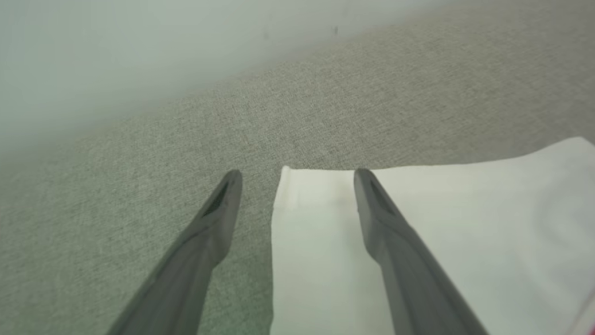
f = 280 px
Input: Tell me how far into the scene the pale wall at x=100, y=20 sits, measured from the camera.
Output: Roughly 248 mm from the viewpoint.
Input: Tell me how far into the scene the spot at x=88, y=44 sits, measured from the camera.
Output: Roughly 258 mm from the viewpoint.
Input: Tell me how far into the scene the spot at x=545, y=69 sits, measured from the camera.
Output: Roughly 181 mm from the viewpoint.
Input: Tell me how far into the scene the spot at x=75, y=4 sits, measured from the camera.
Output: Roughly 231 mm from the viewpoint.
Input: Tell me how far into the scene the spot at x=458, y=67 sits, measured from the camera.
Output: Roughly 186 mm from the viewpoint.
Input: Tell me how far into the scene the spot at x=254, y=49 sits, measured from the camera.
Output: Roughly 339 mm from the viewpoint.
